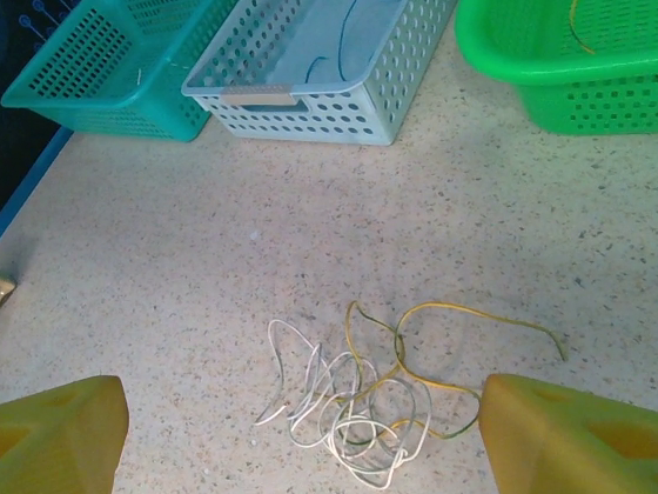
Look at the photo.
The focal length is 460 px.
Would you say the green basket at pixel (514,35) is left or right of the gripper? right
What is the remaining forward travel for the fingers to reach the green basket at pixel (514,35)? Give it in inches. around 11.5 inches
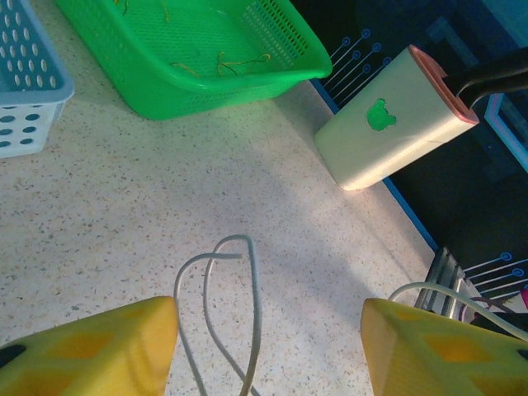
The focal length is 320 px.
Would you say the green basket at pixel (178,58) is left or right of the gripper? left
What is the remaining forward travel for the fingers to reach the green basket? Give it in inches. around 16.0 inches
